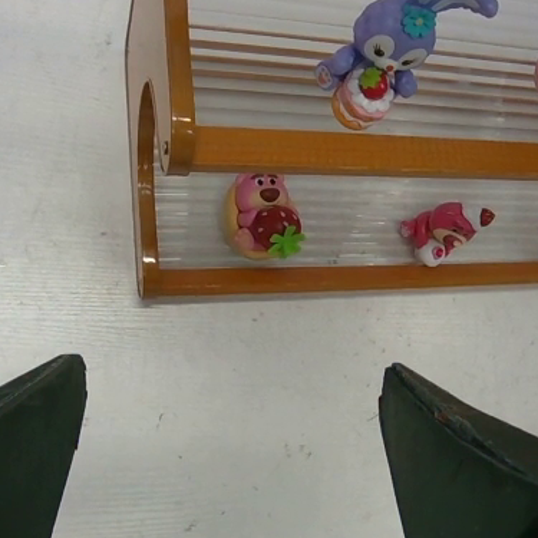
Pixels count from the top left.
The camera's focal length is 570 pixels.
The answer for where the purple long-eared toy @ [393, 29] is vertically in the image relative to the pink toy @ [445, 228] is up.
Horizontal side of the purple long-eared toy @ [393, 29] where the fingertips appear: left
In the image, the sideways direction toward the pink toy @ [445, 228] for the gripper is right.
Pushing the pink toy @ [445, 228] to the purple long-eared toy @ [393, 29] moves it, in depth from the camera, closer
